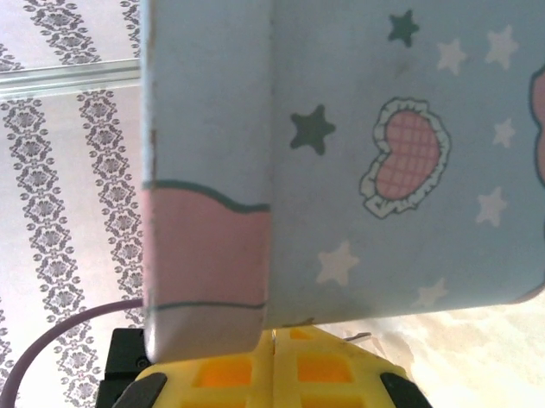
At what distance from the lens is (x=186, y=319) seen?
0.05 metres

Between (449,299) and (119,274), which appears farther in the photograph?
(119,274)

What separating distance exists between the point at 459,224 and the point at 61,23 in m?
0.68

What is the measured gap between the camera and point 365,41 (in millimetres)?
53

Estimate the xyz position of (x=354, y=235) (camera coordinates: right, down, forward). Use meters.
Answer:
(0.014, 0.005, 0.058)

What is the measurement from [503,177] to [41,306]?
773 millimetres

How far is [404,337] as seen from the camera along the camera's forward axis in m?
0.17

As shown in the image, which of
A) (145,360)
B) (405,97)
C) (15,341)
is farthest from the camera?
(15,341)

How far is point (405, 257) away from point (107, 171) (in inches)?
28.64

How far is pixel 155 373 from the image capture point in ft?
0.21

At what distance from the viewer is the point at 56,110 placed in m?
0.67

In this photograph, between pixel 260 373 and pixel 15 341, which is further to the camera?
pixel 15 341

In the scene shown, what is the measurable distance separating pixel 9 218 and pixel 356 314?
76.8 cm

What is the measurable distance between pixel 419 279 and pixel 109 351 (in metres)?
0.16

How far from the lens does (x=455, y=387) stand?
0.14 meters

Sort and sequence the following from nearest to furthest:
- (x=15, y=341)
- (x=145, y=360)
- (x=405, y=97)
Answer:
(x=405, y=97), (x=145, y=360), (x=15, y=341)

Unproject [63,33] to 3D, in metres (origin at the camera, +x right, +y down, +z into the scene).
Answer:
(-0.350, -0.286, 0.565)

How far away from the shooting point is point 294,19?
51 mm

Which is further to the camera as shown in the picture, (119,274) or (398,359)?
(119,274)

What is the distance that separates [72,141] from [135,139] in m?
0.12

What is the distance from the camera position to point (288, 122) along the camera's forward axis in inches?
2.08

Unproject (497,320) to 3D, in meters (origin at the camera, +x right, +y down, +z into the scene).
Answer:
(0.074, 0.039, 0.111)

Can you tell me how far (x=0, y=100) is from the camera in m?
0.65
